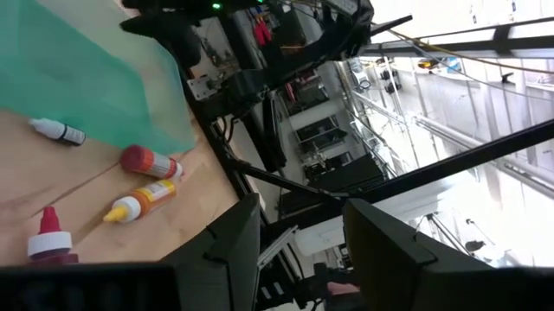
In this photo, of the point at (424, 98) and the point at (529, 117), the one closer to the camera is the point at (529, 117).
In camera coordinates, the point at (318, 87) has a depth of 4.55 metres.
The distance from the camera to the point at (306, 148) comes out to 4.63 metres.
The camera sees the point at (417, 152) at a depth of 4.15 metres.
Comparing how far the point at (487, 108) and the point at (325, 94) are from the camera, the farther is the point at (325, 94).
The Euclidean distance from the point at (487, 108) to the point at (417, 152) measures 1.17 metres.
